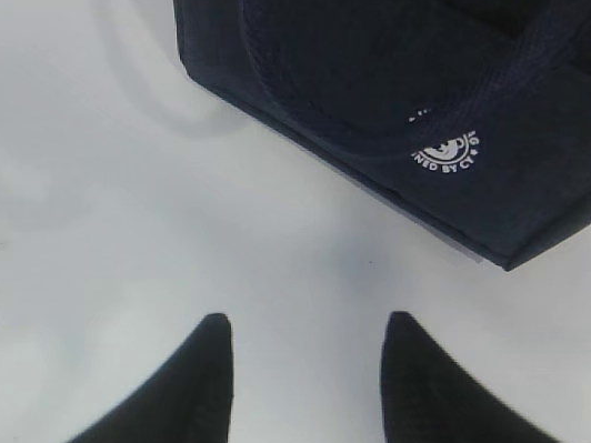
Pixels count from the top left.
From where the picture was taken, the bag at (387, 59) is about 22.3 centimeters away.
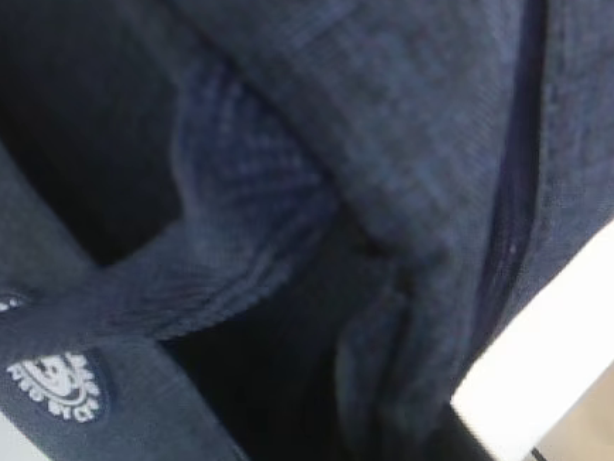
From where the picture was taken, the spot at pixel (470, 451) is about 8.6 centimeters away.
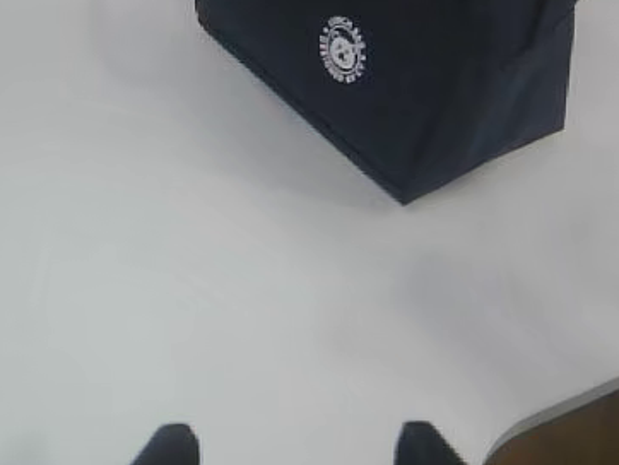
From where the picture was taken, the small round white logo at (342, 50) is about 44.3 centimeters away.
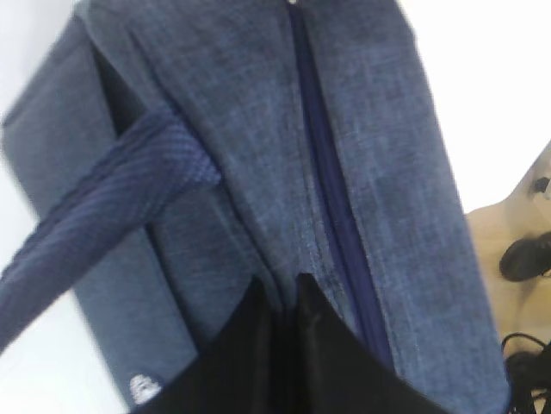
From where the picture was taken, the spot at pixel (486, 15) is about 44.9 centimeters away.
